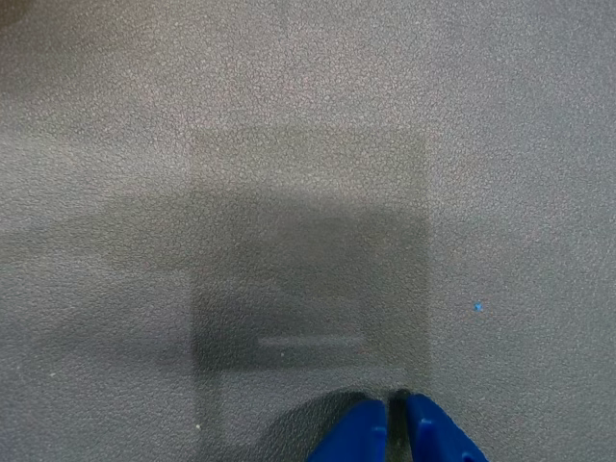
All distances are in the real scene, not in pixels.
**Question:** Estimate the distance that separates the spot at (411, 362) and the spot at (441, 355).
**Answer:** 10 mm

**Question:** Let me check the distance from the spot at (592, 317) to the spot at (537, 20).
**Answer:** 98 mm

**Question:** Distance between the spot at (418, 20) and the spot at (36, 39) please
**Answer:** 115 mm

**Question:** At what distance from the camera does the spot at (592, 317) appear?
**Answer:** 106 mm

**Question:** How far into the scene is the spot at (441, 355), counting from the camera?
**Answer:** 103 mm

